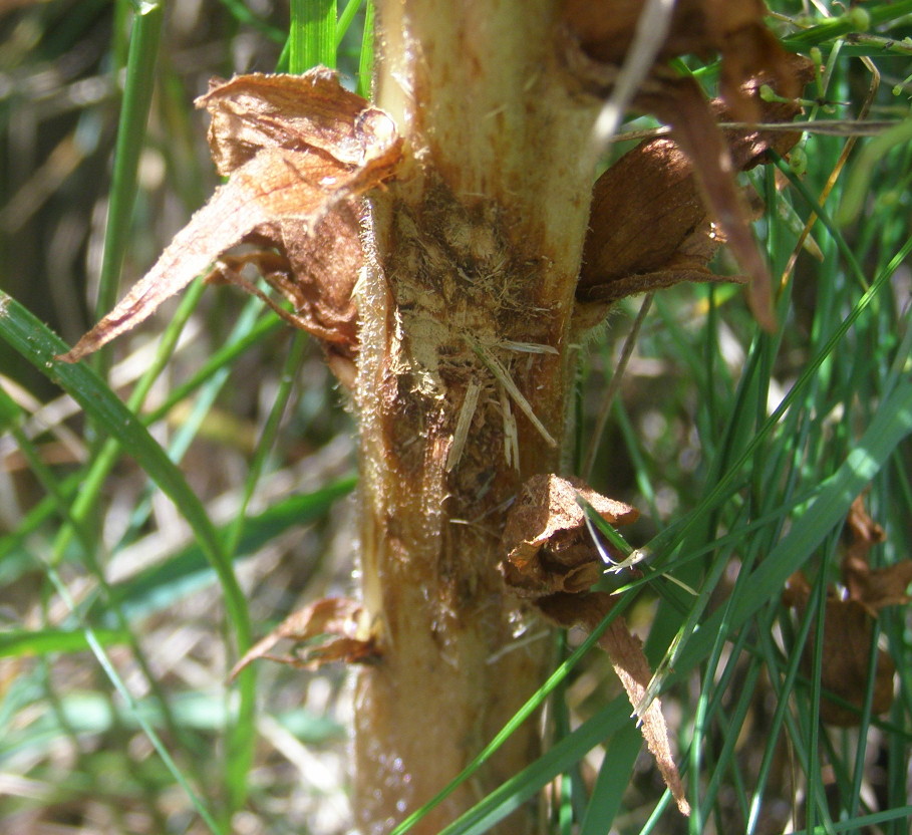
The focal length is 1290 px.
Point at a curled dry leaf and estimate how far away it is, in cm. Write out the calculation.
Pixel: (279, 200)
Edges: (77, 359), (357, 97)
Size in the image = √((357 − 77)² + (359 − 97)²) = 383 px
Actual size ≈ 2.1 cm
Distance = focal length × actual size ÷ size in the image = 1290 × 2.1 ÷ 383 = 7.1 cm
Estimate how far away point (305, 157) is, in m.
0.070
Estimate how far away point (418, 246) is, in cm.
7.0
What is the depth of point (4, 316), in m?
0.078
